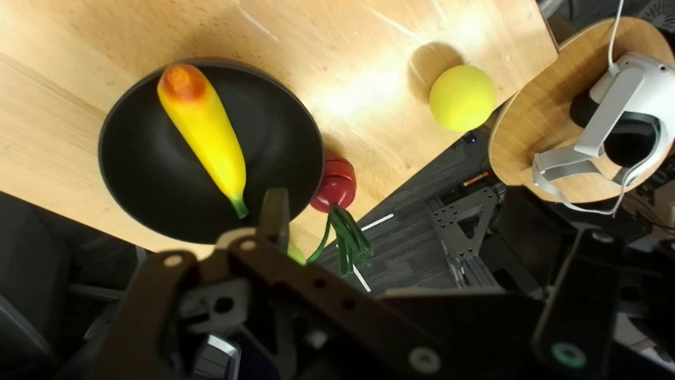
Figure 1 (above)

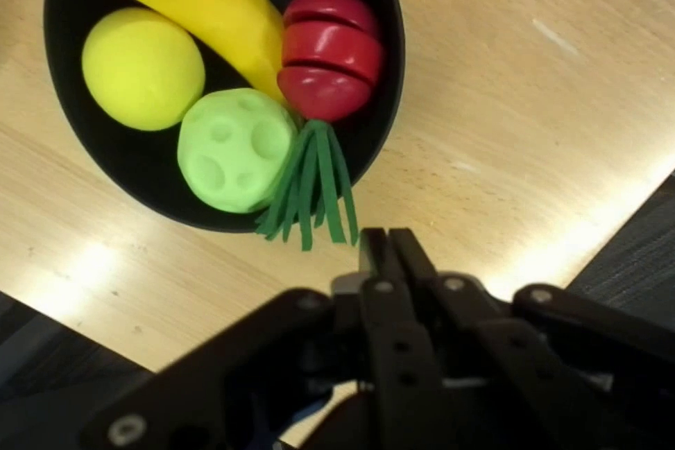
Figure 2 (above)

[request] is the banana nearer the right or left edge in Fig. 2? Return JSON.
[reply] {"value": "left"}
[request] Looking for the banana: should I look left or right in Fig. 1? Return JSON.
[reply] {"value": "left"}
